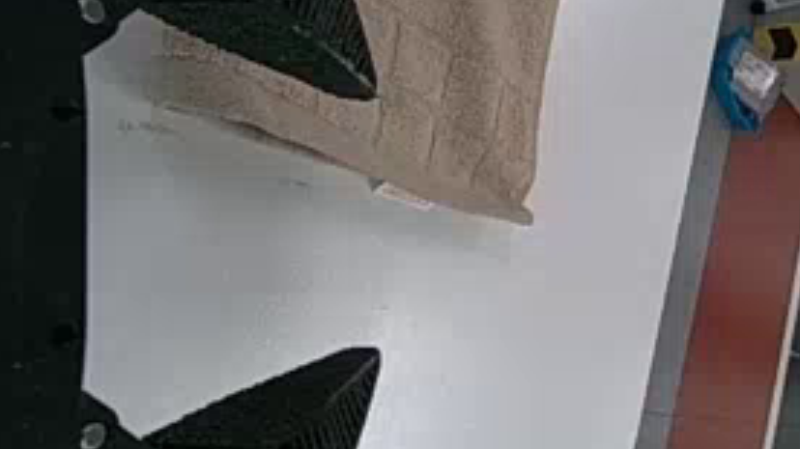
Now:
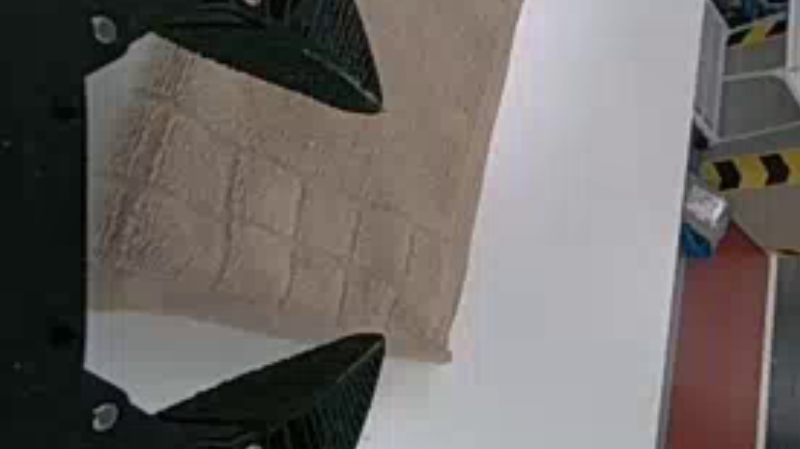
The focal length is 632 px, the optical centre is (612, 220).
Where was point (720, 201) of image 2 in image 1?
[772, 70]
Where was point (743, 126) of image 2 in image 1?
out of view
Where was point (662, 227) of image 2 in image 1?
[697, 23]
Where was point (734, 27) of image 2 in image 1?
out of view
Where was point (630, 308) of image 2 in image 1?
[651, 109]
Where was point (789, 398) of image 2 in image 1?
out of view
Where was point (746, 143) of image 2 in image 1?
out of view
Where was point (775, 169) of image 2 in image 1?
out of view
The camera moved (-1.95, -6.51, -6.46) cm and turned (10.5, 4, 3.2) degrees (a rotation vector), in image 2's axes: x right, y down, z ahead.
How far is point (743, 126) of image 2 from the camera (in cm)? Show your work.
In image 1: out of view, so can't triangulate
Depth ≈ 243.9 cm
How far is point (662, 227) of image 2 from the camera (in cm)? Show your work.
In image 1: (697, 23)
Lens distortion: small
Corrected for the turn = (697, 23) rotated by (-10.5, -4, -3.2) degrees = (642, 142)
Shift in y = 142 - 227 = -85 px
Pixels from centre = 142 - 220 = -78 px
Depth = (focal length · move down - pixels from centre · move ahead) / shift = (632 · (-6.51) - (-78) · (-6.46)) / (-85) = (-4114.32 - 503.88) / (-85) = -4618.2 / (-85) = 54.3 cm
